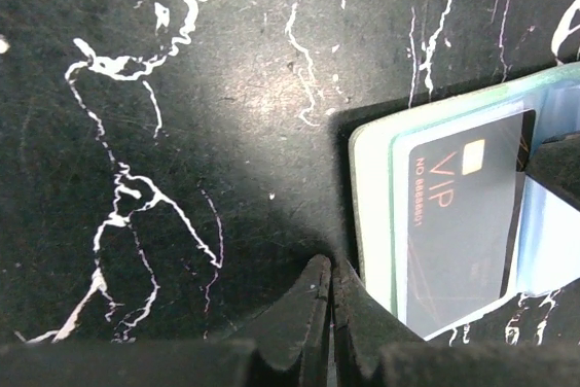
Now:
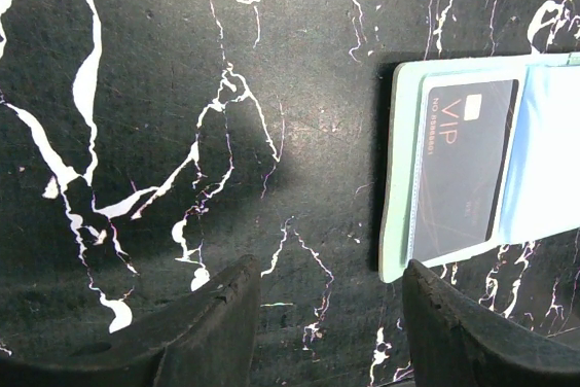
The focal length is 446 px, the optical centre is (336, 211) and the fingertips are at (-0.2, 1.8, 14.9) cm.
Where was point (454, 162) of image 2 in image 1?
[450, 226]
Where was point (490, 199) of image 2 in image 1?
[502, 254]
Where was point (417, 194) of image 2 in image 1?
[403, 272]
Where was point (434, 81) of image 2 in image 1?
[415, 139]
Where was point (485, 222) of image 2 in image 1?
[498, 280]
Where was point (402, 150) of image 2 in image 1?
[375, 231]
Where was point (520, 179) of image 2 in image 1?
[541, 221]
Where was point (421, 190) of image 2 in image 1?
[409, 268]
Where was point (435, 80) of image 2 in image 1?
[416, 138]
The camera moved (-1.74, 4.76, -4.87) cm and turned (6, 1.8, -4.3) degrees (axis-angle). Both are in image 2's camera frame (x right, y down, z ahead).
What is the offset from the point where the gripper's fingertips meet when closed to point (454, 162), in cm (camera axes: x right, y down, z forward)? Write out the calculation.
Same point in image 1: (450, 226)
Lens distortion: small
With the camera's turn undone = (450, 226) rotated by (-6, -1.8, 4.3) degrees = (433, 281)
Shift in y = 281 − 162 = 119 px
Pixels from centre = 281 − 211 = 70 px
Depth = (focal length × move down − pixels from centre × move ahead) / shift = (446 × 4.76 − 70 × (-4.87)) / 119 = (2122.96 − (-340.9)) / 119 = 2463.86 / 119 = 20.7 cm
Right of the camera = (x − centre x) × depth / focal length = (454 − 336) × 20.7 / 446 = 5.5 cm
Down from the camera = (y − centre y) × depth / focal length = (162 − 211) × 20.7 / 446 = -2.3 cm
From the fingertips = (right, down, depth) − fingertips = (5.5, -2.3, 20.7) − (-0.2, 1.8, 14.9) = (5.7, -4.1, 5.8) cm
Between the fingers? no
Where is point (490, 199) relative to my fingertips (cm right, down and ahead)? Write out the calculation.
Same point in image 1: (502, 254)
Lens distortion: small
With the camera's turn undone = (502, 254) rotated by (-6, -1.8, 4.3) degrees = (483, 313)
Shift in y = 313 − 199 = 114 px
Pixels from centre = 313 − 211 = 102 px
Depth = (focal length × move down − pixels from centre × move ahead) / shift = (446 × 4.76 − 102 × (-4.87)) / 114 = (2122.96 − (-496.74)) / 114 = 2619.7 / 114 = 23.0 cm
Right of the camera = (x − centre x) × depth / focal length = (490 − 336) × 23.0 / 446 = 7.9 cm
Down from the camera = (y − centre y) × depth / focal length = (199 − 211) × 23.0 / 446 = -0.6 cm
From the fingertips = (right, down, depth) − fingertips = (7.9, -0.6, 23.0) − (-0.2, 1.8, 14.9) = (8.1, -2.4, 8.1) cm
Between the fingers? no
